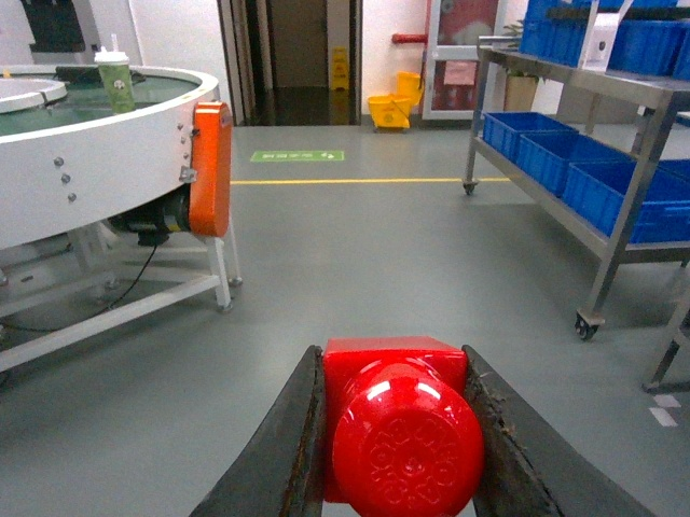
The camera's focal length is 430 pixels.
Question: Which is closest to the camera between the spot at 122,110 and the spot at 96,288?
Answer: the spot at 122,110

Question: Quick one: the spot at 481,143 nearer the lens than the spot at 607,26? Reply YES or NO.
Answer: NO

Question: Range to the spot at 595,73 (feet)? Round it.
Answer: 5 feet

